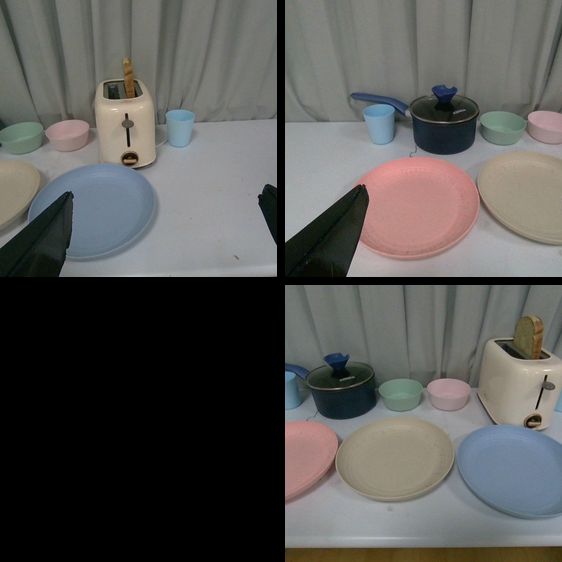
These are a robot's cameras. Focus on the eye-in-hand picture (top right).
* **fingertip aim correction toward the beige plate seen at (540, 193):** right: 18.6 cm; down: 25.1 cm
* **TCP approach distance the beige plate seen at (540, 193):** 25.9 cm
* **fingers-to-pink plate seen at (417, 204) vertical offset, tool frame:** down: 25.6 cm
